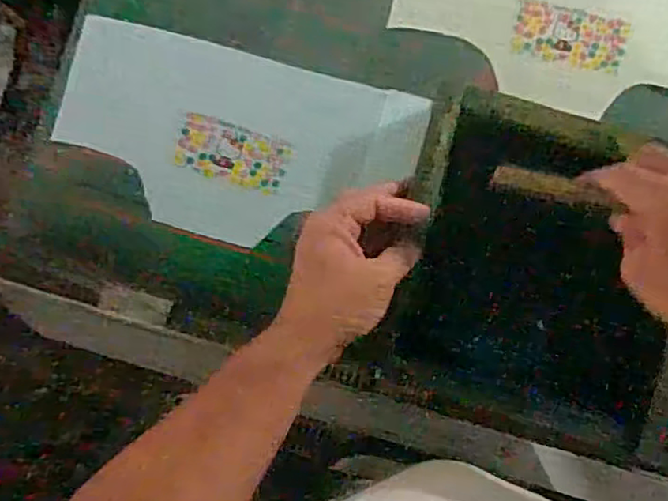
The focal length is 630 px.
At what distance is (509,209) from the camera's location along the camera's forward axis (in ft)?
1.640

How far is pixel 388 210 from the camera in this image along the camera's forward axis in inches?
19.30

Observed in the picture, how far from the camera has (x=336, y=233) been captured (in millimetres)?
482

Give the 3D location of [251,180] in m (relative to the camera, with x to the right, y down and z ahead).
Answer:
(-0.068, -0.057, 0.597)

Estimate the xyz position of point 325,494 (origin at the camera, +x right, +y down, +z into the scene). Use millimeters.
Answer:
(-4, 190, 470)

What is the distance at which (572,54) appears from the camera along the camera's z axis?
1.857ft

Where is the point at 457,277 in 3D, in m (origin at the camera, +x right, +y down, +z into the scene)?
(0.102, 0.024, 0.498)

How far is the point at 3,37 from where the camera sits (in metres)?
1.724

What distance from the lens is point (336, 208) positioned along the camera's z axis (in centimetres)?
48.6

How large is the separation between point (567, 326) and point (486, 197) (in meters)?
0.123

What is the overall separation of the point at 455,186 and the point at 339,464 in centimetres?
24.2

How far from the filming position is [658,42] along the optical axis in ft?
1.798

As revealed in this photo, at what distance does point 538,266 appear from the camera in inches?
19.09

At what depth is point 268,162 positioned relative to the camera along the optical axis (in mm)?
591
